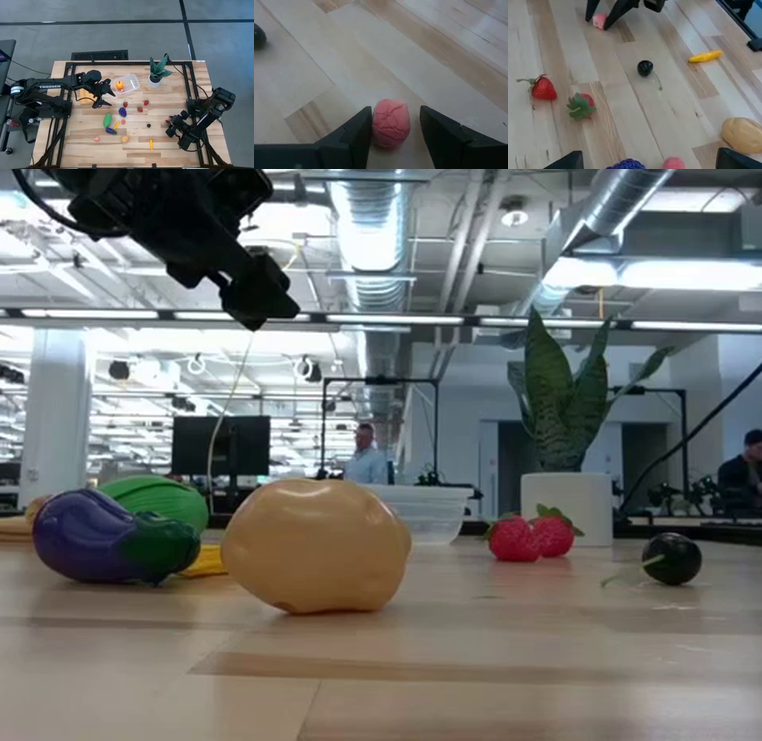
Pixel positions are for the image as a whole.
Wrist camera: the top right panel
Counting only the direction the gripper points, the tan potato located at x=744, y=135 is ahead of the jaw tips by 7.6 in.
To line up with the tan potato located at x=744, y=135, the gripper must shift right.
